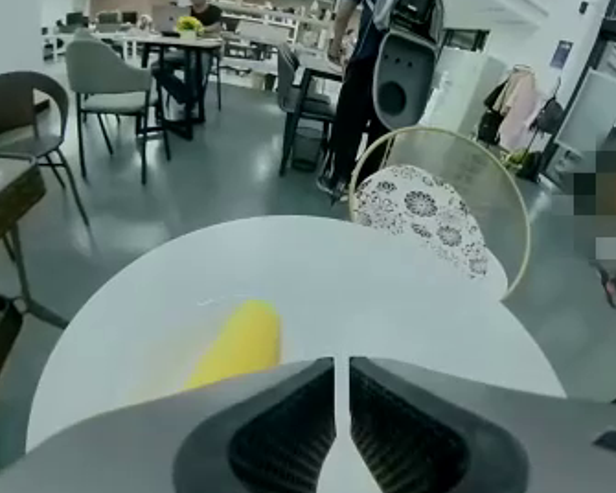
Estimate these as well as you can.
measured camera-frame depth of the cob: 0.19 meters
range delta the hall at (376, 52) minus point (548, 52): -1.69 meters
